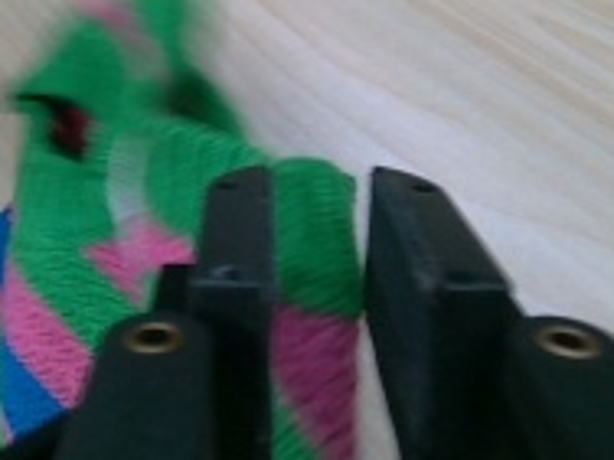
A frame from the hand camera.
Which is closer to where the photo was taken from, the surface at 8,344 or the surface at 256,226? the surface at 256,226
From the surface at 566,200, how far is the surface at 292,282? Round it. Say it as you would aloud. twelve centimetres
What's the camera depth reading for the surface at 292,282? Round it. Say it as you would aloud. eleven centimetres
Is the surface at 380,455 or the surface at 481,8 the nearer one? the surface at 380,455
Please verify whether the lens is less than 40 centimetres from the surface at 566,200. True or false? true
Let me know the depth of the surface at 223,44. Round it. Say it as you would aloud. twenty-five centimetres
